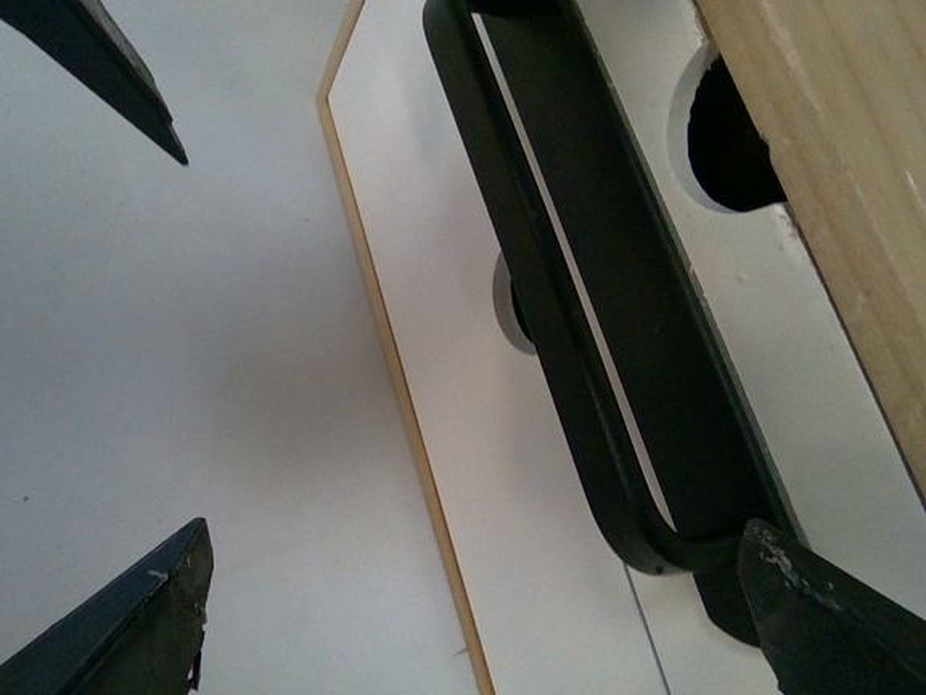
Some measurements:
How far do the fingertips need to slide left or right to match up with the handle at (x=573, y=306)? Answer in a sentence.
The sideways correction needed to align the end effector with the handle at (x=573, y=306) is 2.8 cm right.

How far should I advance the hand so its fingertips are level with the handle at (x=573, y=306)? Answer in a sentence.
To be level with the handle at (x=573, y=306), the gripper must still advance 5.8 cm.

